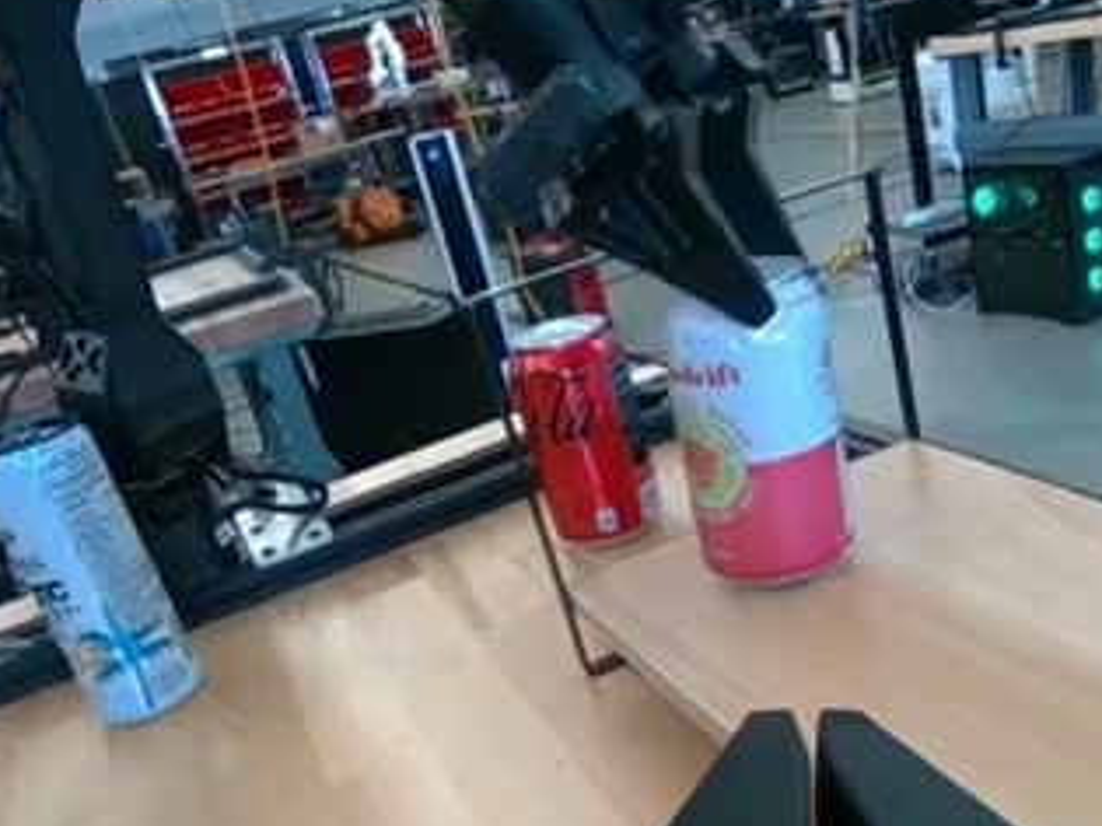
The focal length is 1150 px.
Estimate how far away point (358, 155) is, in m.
4.46
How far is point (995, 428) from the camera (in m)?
2.98
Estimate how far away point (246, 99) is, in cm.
417.3
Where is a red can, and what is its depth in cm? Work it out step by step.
Location: (568, 365)
Edges: (554, 319), (614, 542)
Size in the image = √((614 − 554)² + (542 − 319)²) = 231 px
True size ≈ 12.7 cm
Depth = focal length × true size / size in the image = 1150 × 12.7 / 231 = 63.2 cm
